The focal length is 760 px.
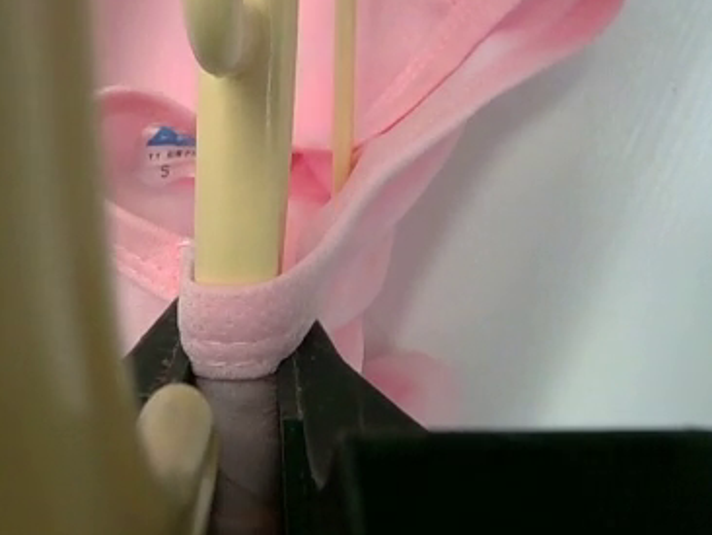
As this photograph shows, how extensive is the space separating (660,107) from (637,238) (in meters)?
0.051

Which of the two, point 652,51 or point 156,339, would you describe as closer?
point 156,339

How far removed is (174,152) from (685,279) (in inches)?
8.13

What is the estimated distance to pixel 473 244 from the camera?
1.043ft

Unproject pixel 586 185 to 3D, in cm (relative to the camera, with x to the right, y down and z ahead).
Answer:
(9.0, -3.3, 30.9)

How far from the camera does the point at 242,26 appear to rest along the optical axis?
0.325 ft

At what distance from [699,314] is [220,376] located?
256 millimetres

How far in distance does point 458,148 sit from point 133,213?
13.7cm

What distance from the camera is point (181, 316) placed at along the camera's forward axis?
0.107 meters

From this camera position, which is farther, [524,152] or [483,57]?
[524,152]

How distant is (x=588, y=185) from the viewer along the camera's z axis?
309mm

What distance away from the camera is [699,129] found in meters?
0.301

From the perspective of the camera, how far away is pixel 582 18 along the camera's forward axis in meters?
0.239

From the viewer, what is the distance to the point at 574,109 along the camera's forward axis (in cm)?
30.5

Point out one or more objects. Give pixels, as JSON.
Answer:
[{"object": "hanger", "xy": [244, 41]}]

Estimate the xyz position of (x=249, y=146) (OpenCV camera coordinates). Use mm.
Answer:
(-15, -17, 103)

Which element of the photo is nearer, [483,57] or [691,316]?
[483,57]

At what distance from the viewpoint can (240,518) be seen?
3.95 inches
